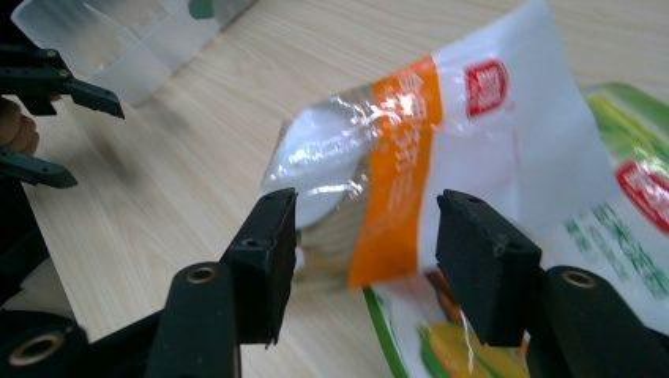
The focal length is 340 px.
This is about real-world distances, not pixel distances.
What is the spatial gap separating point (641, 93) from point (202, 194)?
1.014 feet

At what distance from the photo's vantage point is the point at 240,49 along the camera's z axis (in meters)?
0.37

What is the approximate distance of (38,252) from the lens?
1153 millimetres

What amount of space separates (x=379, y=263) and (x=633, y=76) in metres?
0.21

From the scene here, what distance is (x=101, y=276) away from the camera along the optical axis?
270mm

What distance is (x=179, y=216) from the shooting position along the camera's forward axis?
27.6cm

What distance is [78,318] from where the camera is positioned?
10.07 inches

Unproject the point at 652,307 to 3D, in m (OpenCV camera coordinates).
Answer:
(0.134, 0.050, 0.144)

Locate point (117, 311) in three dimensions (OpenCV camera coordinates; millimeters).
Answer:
(-158, 90, 249)

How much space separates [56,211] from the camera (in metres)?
0.33

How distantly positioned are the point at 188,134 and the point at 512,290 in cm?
31.7

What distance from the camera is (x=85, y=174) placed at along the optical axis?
34.4 centimetres

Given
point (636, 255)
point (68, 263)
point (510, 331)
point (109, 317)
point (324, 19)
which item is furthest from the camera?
point (324, 19)

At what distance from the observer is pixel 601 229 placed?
155 millimetres

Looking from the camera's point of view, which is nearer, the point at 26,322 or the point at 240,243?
the point at 240,243

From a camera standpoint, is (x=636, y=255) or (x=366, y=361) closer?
(x=636, y=255)

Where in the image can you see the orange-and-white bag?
(441, 134)

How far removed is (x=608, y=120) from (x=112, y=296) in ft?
1.13
